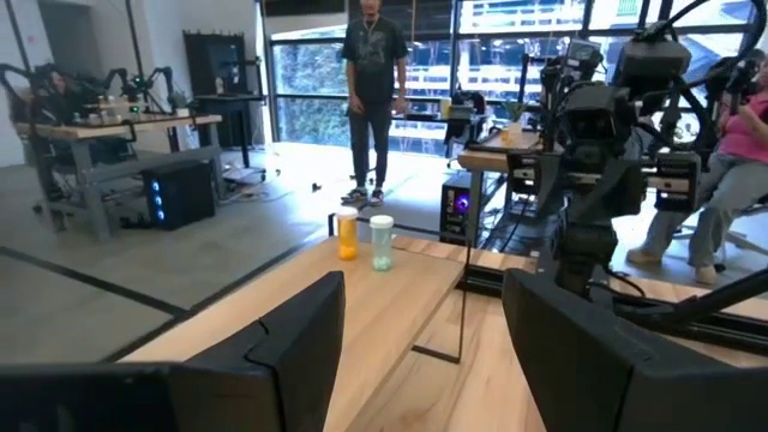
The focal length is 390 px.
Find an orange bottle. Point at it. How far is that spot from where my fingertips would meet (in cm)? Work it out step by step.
Where the fingertips would meet: at (424, 287), depth ≈ 11.0 cm
Orange bottle: at (346, 232), depth ≈ 47.1 cm
Ahead = object depth - fingertip depth = 47.1 - 11.0 = 36.1 cm
Right of the fingertips ≈ -6.1 cm
Down from the fingertips ≈ -0.4 cm
Total distance = sqrt(ahead^2 + right^2 + down^2) = sqrt(36.1^2 + (-6.1)^2 + (-0.4)^2) = 36.6 cm
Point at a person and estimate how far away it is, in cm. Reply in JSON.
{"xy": [373, 72], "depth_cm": 302.9}
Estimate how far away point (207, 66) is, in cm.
403.4
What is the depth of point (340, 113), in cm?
481.5
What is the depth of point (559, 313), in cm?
7.7
